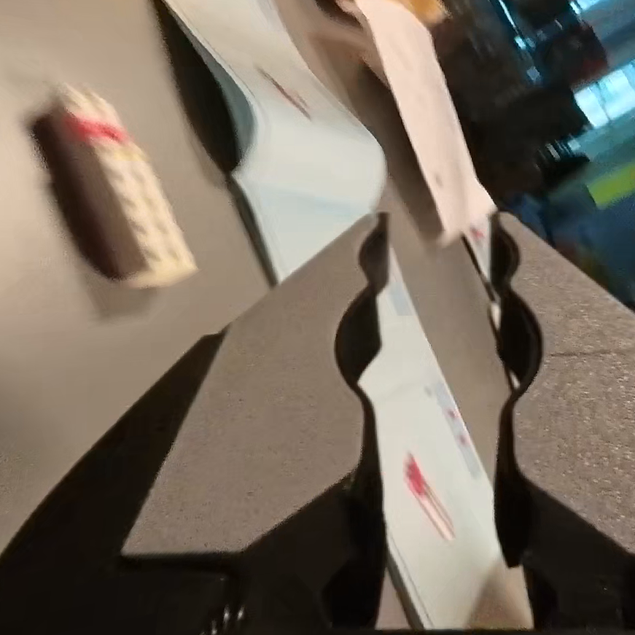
Range to the surface at column 397, row 522? Don't use digits. Twenty-three centimetres.
Along the viewing direction, how far away is the surface at column 71, row 28? Don't use digits. Twenty-one centimetres.
Is the surface at column 42, row 98 located more distant from the camera compared to the surface at column 265, row 4? Answer yes or no. No.
Give me the depth of the surface at column 39, row 212. Don't use digits. Seventeen centimetres.
